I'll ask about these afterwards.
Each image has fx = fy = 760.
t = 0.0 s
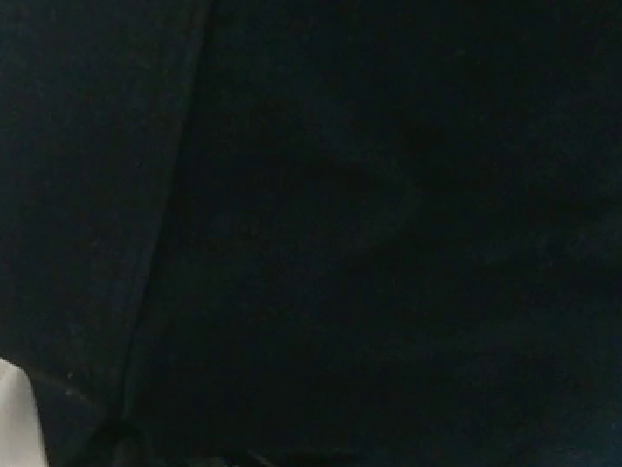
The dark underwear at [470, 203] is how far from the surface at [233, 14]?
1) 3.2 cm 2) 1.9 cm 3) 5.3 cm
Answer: 3) 5.3 cm
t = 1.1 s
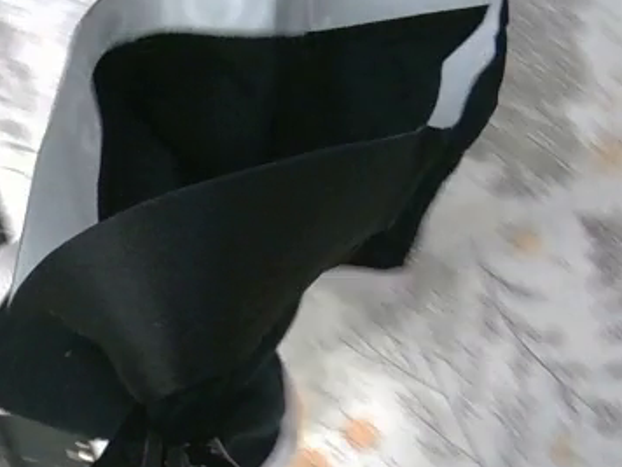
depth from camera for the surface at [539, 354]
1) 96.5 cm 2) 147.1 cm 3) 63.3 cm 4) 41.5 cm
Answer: 4) 41.5 cm
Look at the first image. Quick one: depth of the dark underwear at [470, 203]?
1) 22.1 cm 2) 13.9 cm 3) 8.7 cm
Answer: 2) 13.9 cm
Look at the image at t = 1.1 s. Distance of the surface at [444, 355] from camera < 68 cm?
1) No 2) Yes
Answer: 2) Yes
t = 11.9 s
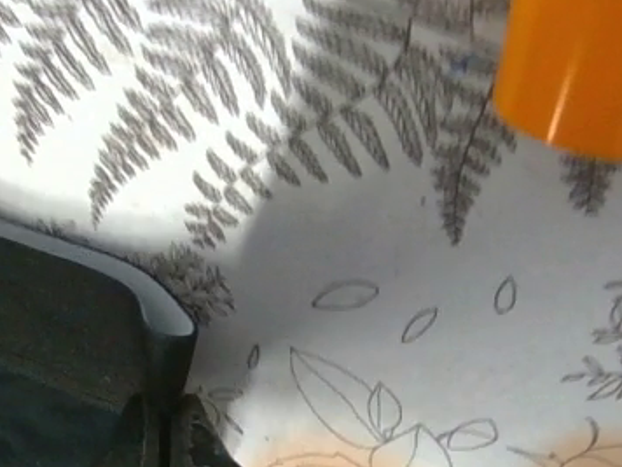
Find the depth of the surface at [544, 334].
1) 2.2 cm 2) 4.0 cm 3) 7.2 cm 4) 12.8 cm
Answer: 4) 12.8 cm
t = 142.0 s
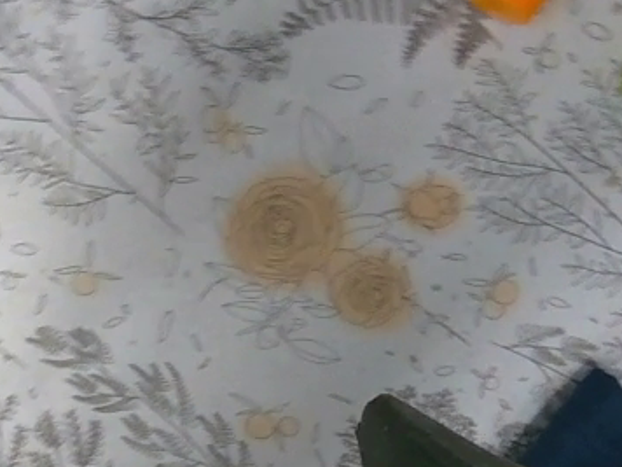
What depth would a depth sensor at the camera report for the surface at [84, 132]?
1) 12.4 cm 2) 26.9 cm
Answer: 2) 26.9 cm
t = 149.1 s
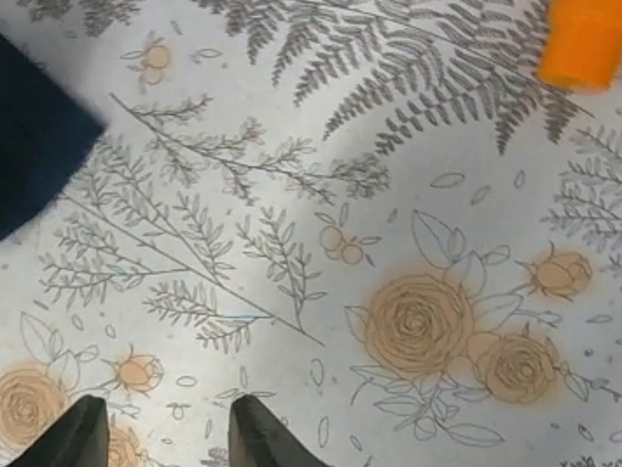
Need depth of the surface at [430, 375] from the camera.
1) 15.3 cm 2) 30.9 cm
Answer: 2) 30.9 cm
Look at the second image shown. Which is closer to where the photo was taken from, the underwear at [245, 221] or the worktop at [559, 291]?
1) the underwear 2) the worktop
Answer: 1) the underwear
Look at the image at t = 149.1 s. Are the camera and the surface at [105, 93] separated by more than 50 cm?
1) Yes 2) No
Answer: 2) No
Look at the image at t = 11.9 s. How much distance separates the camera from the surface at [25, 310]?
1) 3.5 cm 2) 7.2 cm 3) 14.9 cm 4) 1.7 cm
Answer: 3) 14.9 cm
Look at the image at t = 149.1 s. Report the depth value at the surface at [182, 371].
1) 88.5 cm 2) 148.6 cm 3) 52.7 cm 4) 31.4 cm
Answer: 4) 31.4 cm
